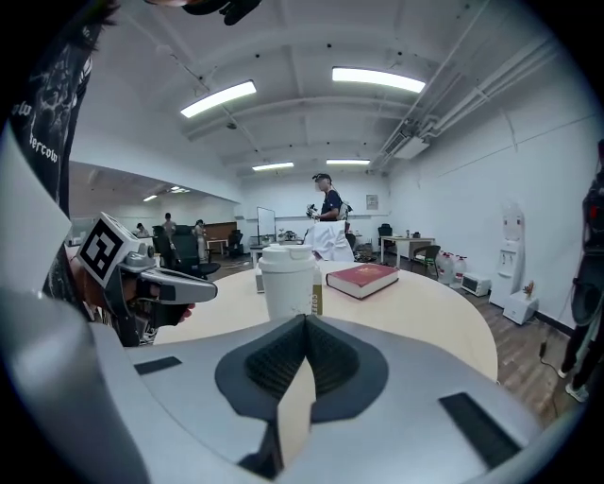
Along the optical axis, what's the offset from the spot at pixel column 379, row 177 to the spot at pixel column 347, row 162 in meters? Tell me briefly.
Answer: Roughly -1.22 m.
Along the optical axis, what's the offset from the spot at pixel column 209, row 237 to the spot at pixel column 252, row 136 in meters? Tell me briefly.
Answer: Roughly -2.26 m.
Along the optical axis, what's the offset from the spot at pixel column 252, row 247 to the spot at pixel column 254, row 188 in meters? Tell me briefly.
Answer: Roughly 3.44 m.
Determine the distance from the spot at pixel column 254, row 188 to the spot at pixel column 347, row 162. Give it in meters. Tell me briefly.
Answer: ~3.69 m
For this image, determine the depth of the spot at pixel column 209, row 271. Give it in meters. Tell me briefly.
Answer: 1.90 m, roughly.
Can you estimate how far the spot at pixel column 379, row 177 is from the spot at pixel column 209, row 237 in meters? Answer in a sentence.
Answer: The distance is about 7.32 m.
